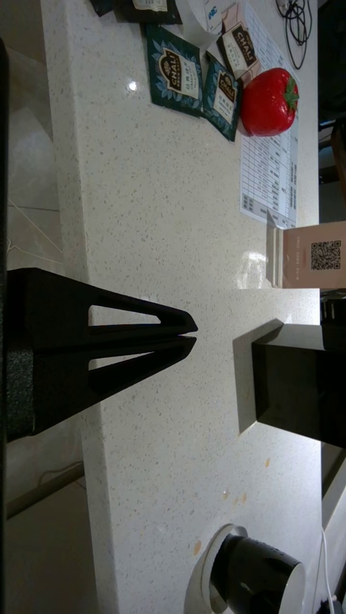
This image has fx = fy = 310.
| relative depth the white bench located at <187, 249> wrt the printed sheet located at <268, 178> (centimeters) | -15.0 |
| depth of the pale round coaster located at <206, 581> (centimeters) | 39.2 |
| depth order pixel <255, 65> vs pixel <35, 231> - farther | pixel <35, 231> |
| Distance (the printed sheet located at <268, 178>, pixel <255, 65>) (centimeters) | 15.6 |
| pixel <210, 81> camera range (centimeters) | 37.6 |
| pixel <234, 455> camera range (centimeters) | 45.7 |
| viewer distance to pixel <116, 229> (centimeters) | 28.5 |
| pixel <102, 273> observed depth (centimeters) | 27.5 |
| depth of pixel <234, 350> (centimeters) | 45.0 |
